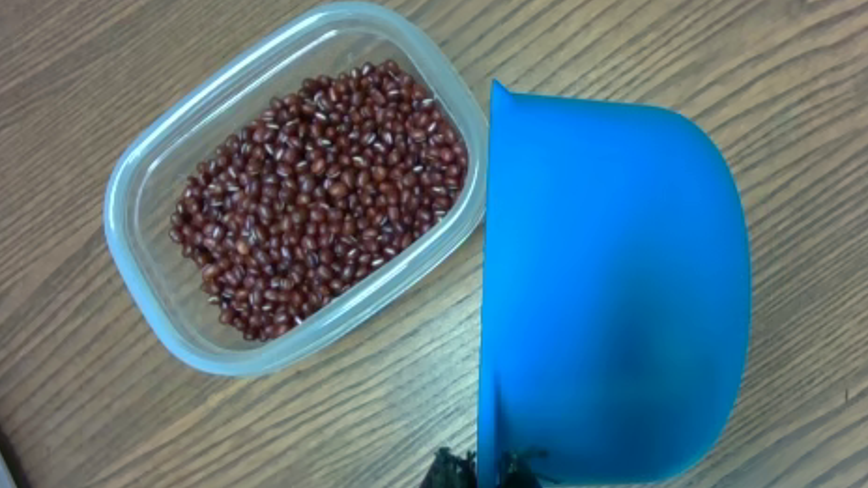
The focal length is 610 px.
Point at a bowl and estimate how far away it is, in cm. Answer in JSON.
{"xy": [345, 34], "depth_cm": 25.7}
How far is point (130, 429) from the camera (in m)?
0.323
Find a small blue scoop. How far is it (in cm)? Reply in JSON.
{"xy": [616, 316], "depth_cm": 9.6}
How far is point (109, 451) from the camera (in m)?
0.324
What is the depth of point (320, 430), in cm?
31.0
